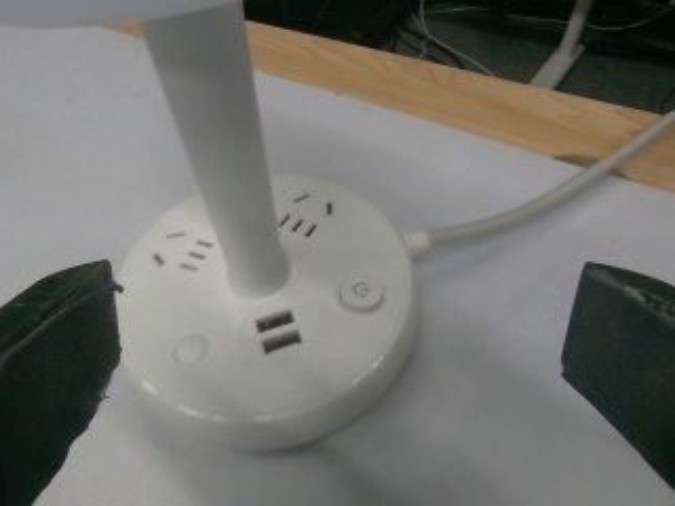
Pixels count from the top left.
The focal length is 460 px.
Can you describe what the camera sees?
A round white base with a post rising from it, power sockets, two USB ports and buttons sits between two dark gripper jaws. A thick pale cord runs from the base off to the right. Behind the work surface is a dark area with some loose wires.
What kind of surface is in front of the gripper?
It is a flat, plain white surface with a light wood-coloured strip along its far side.
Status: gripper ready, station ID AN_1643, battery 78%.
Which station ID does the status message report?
The station ID reported is AN_1643.
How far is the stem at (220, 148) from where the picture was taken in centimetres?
11.9
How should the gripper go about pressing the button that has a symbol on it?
Close the jaws and press straight down gently with the tips, keeping clear of the upright post and the socket slots.
